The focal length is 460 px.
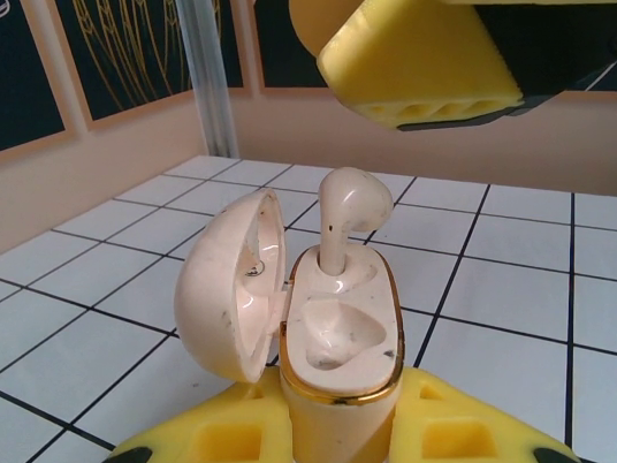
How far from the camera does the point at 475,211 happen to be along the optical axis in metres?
0.532

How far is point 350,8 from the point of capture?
65.0 centimetres

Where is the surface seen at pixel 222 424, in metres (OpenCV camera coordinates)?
(-0.013, 0.030, 0.070)

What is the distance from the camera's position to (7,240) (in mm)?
555

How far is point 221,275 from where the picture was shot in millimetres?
77

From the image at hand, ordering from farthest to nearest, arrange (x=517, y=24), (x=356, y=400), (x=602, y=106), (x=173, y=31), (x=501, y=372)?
(x=173, y=31) → (x=602, y=106) → (x=501, y=372) → (x=517, y=24) → (x=356, y=400)

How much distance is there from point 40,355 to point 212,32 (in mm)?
576

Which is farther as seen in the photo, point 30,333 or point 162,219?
point 162,219

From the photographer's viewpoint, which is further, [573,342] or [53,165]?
[53,165]

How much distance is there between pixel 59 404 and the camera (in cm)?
33.0

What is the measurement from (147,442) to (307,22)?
28.01 inches

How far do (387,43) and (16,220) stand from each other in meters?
0.580

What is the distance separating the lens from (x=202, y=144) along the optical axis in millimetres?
832

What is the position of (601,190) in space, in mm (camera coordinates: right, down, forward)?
(394, -55, 593)

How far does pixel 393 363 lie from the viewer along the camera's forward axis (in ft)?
0.246

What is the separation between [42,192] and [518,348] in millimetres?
569

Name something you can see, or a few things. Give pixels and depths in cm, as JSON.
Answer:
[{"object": "charging case", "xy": [341, 403], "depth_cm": 7.0}]

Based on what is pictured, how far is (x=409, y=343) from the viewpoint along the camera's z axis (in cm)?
34.9
